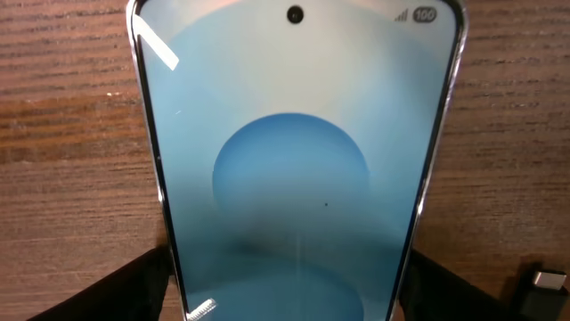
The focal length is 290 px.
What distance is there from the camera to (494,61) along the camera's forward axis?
7.2 centimetres

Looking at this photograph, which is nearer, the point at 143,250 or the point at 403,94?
the point at 403,94

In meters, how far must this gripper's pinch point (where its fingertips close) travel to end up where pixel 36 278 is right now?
0.09

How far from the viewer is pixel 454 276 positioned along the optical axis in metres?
0.07

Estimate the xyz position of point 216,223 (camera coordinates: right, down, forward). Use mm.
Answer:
(-19, 17, 79)

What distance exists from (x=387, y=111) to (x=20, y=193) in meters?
0.11

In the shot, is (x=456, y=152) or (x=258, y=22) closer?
(x=258, y=22)

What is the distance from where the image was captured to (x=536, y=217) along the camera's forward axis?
0.298ft

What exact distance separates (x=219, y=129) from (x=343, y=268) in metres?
0.05

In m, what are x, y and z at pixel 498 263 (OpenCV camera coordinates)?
(0.074, 0.035, 0.099)

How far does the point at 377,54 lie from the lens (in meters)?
0.06

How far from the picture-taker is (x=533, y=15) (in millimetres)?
68

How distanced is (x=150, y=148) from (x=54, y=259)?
59 millimetres

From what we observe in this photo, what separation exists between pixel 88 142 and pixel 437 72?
93 mm

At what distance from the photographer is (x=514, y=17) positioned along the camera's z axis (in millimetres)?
68

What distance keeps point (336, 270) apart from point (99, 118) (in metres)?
0.08

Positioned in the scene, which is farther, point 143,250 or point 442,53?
point 143,250

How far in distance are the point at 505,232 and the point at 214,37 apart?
105 mm

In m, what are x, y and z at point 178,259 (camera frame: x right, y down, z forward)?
(-0.032, 0.029, 0.085)

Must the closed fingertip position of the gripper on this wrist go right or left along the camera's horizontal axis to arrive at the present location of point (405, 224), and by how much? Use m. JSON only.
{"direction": "right", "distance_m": 0.035}

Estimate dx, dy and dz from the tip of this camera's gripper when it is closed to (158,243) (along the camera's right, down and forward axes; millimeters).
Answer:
(-41, -6, 0)

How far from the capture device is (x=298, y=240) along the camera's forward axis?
81 millimetres

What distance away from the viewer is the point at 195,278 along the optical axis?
87 millimetres

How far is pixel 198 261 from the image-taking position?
84 mm
